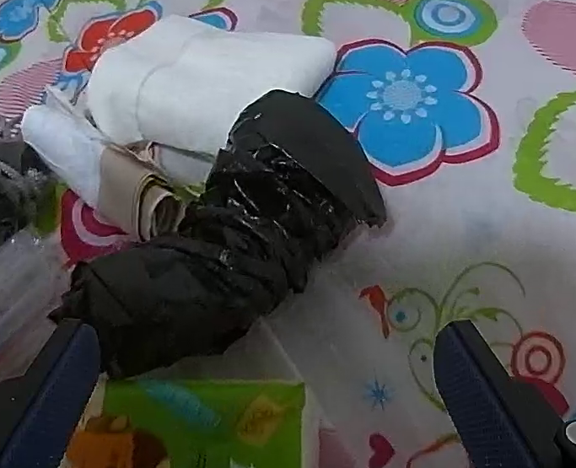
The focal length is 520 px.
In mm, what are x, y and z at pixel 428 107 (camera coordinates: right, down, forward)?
(58, -51, 202)

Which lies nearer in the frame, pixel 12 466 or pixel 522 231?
pixel 12 466

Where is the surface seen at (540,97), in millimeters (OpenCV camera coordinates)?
(108, -56, 196)

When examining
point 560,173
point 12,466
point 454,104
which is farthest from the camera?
point 454,104

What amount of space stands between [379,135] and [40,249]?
133 millimetres

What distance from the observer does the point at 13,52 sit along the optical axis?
287 mm

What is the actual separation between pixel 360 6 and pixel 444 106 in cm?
8.5

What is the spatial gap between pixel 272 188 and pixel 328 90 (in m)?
0.084

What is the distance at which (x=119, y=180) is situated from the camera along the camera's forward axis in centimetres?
17.3

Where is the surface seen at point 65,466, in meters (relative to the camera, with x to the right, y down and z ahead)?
(-0.059, 0.064, 0.121)

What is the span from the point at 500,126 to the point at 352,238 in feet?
0.255

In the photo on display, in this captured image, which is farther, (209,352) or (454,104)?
(454,104)

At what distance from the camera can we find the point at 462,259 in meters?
0.164

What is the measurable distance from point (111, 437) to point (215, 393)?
0.100ft

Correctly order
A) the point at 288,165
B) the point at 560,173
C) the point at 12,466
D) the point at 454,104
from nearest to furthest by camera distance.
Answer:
1. the point at 12,466
2. the point at 288,165
3. the point at 560,173
4. the point at 454,104

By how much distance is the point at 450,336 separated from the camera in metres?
0.108

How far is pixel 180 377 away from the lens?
156 millimetres

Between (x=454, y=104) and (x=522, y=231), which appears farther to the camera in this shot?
(x=454, y=104)

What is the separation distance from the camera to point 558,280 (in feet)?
0.503

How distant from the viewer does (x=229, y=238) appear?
0.485 feet

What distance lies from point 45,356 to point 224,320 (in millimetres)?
55

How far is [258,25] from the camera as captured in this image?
0.825ft

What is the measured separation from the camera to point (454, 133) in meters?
0.193
